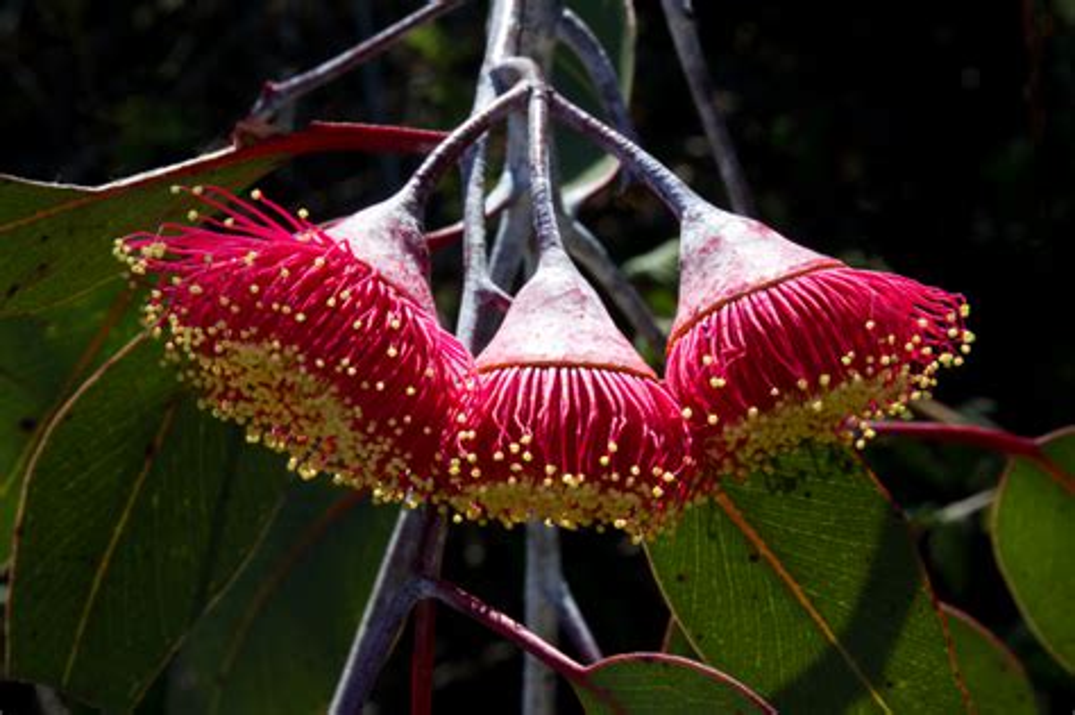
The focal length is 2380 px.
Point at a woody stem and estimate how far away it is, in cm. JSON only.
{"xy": [627, 155], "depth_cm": 35.8}
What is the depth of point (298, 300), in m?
0.339
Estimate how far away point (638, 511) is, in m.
0.341
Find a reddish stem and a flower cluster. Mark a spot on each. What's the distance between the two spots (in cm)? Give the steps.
Reddish stem: pixel (504, 627), depth ≈ 35.9 cm
Flower cluster: pixel (538, 373), depth ≈ 33.4 cm
Gap across the image ≈ 3.9 cm
Depth gap = 35.9 - 33.4 = 2.5 cm
Total distance = √(gap across the image² + depth gap²) = √(3.9² + 2.5²) = 4.6 cm
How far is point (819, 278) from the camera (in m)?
0.347
